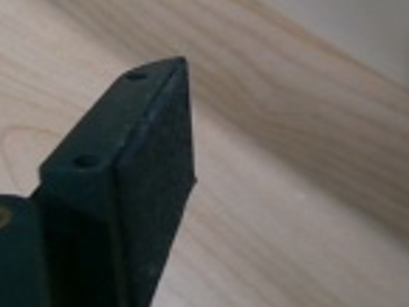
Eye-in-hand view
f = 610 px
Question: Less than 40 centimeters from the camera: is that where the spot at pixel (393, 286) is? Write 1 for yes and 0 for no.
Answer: 1

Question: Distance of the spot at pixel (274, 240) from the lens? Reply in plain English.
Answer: The spot at pixel (274, 240) appears at a camera distance of 17.9 centimeters.

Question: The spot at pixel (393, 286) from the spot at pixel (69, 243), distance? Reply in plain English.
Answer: The distance of the spot at pixel (393, 286) from the spot at pixel (69, 243) is about 11.5 centimeters.

